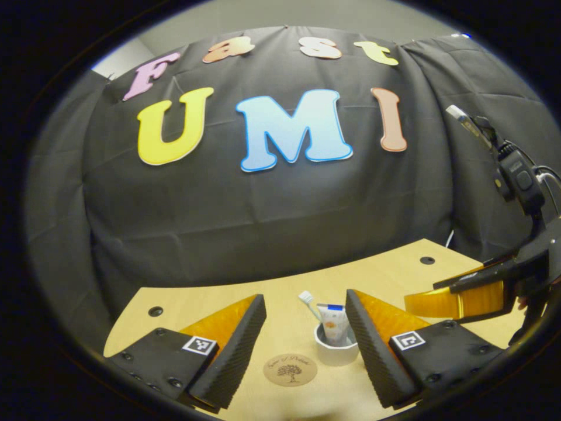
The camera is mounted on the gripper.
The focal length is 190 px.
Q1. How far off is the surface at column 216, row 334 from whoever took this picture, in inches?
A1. It's about 3.0 inches away.

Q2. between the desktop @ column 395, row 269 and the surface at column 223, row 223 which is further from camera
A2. The surface at column 223, row 223 is farther.

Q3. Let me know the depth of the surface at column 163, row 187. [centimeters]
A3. Maybe 63.6 centimeters.

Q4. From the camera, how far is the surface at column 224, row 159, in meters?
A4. That's 0.654 meters.

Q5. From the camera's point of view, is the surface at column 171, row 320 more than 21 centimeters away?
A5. yes

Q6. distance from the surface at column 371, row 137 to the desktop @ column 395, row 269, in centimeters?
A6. Somewhere around 59.9 centimeters.

